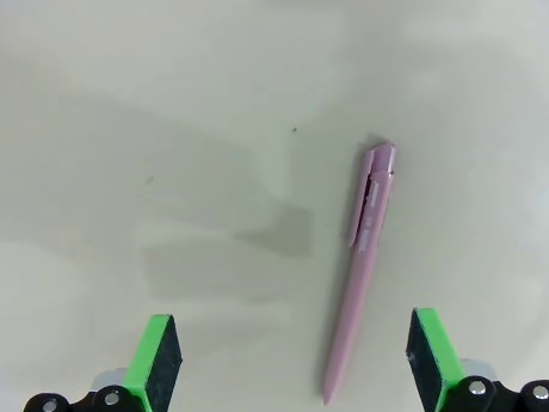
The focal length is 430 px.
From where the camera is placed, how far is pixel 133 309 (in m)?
0.192

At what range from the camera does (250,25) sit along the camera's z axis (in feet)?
0.477

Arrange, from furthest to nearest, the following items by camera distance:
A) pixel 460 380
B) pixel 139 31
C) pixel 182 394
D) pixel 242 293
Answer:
pixel 182 394 > pixel 242 293 > pixel 139 31 > pixel 460 380

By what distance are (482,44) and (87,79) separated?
0.154m

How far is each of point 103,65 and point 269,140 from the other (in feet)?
0.229

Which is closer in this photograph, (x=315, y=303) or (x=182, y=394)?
(x=315, y=303)

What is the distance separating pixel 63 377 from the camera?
21.1cm

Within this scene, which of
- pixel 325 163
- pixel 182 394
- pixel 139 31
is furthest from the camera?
pixel 182 394

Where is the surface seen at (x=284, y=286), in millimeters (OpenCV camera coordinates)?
(4, 35, 188)

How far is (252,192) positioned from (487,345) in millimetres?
154

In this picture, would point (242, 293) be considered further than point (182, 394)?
No

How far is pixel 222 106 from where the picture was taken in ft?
0.514

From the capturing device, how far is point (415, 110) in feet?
0.521

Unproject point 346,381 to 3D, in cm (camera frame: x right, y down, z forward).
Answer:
(3.8, 9.3, 21.4)

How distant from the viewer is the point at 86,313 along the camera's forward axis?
0.632 feet

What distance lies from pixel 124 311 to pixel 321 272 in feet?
0.306

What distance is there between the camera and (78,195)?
169 millimetres

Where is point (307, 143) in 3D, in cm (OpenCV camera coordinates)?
(1.2, -2.4, 16.3)

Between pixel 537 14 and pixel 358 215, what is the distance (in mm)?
114

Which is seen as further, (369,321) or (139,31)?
(369,321)

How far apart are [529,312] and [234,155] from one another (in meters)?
0.175

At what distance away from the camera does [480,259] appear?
0.187m

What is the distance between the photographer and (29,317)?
0.194m
